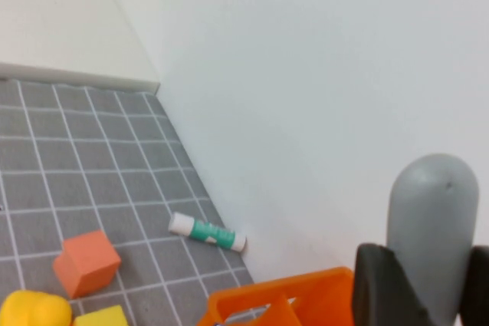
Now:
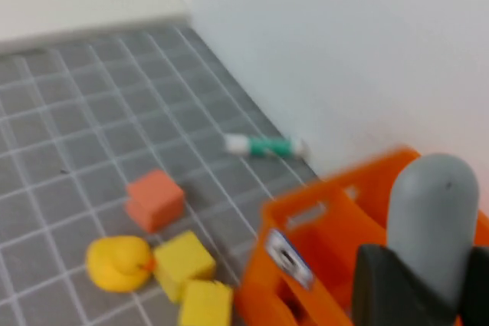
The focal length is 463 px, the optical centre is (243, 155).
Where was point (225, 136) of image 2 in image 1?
[171, 212]
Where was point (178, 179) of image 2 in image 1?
[116, 246]
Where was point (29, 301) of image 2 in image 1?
out of view
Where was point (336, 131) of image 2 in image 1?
[280, 234]
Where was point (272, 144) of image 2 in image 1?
[215, 233]
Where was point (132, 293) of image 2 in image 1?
out of view
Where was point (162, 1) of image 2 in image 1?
[138, 68]
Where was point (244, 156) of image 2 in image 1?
[186, 239]
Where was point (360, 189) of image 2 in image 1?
[297, 298]
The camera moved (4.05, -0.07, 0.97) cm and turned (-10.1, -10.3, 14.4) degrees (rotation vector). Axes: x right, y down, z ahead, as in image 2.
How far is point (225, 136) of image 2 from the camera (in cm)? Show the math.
Match in image 1: (171, 212)
Lens distortion: small
Without the rotation = (171, 212) rotated by (10.1, 10.3, -14.4) degrees = (260, 136)
Parallax in x = 260 - 225 = 35 px
Pixels from centre = 260 - 243 = 17 px
Depth = (focal length * move right - pixels from centre * move ahead) / parallax = (463 * 4.05 - 17 * 0.97) / 35 = (1875.15 - 16.49) / 35 = 1858.66 / 35 = 53.1 cm
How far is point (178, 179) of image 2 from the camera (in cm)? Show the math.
Match in image 1: (116, 246)
Lens distortion: small
Without the rotation = (116, 246) rotated by (10.1, 10.3, -14.4) degrees = (218, 179)
Parallax in x = 218 - 178 = 40 px
Pixels from centre = 218 - 243 = -25 px
Depth = (focal length * move right - pixels from centre * move ahead) / parallax = (463 * 4.05 - (-25) * 0.97) / 40 = (1875.15 - (-24.25)) / 40 = 1899.4 / 40 = 47.5 cm
